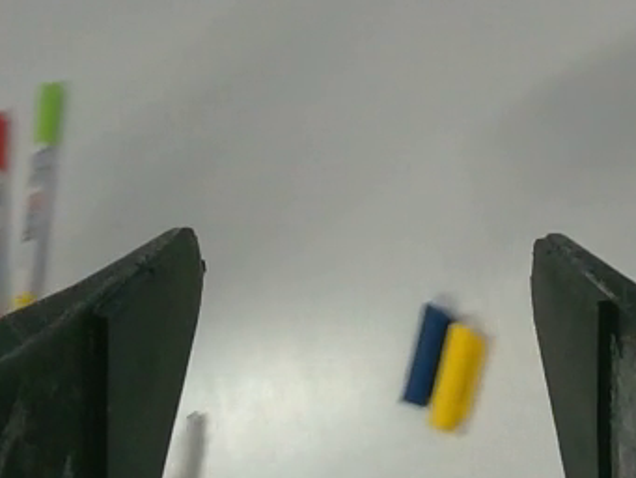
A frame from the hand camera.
Question: What's the 3D distance pixel [489, 0] to pixel [28, 387]?
Answer: Around 31.3 centimetres

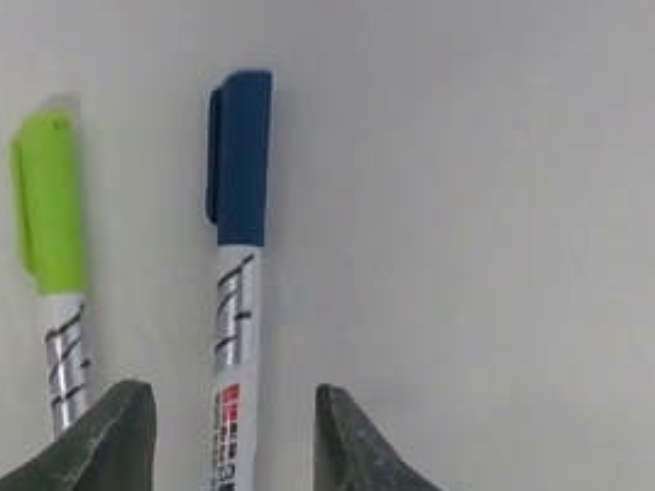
Question: What's the 3D distance pixel [468, 133] to pixel [91, 484]?
Answer: Around 15.9 centimetres

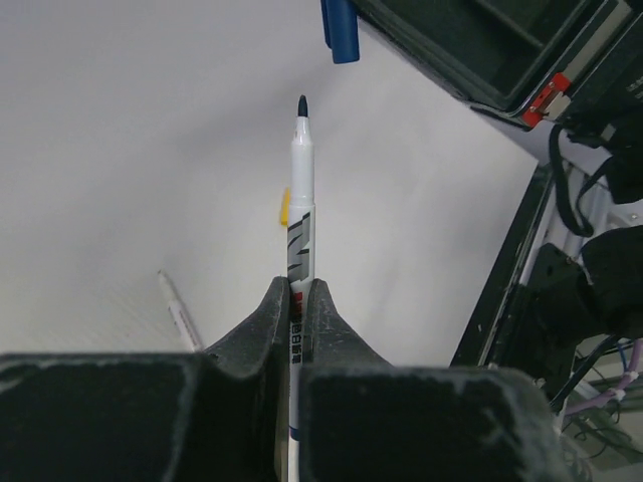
Question: What's the 3D distance pixel [456, 85] to pixel [274, 433]?
Answer: Around 15.2 centimetres

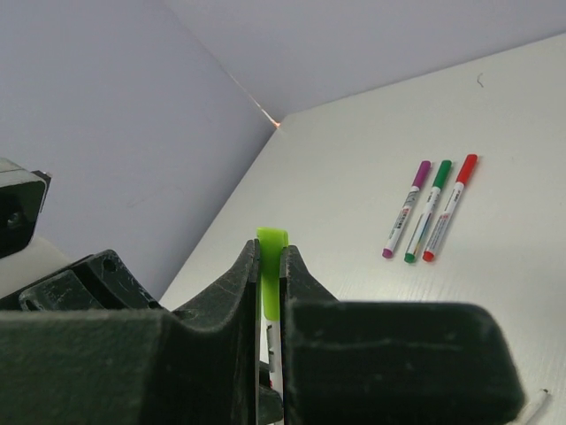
Question: What's the 3D distance pixel [140, 228] to pixel [102, 148]?
Answer: Around 17.1 centimetres

